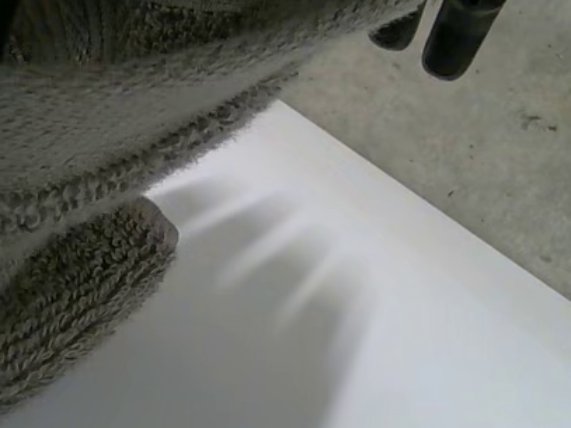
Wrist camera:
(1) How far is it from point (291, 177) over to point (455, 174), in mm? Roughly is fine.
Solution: around 171mm
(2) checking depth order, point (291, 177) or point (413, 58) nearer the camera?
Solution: point (291, 177)
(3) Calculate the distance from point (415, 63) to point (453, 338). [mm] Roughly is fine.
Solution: around 252mm
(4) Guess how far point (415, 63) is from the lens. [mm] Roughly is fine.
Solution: around 500mm
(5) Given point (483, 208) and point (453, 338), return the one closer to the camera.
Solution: point (453, 338)
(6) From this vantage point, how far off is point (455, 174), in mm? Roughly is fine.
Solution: around 511mm
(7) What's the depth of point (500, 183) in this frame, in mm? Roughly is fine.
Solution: around 500mm
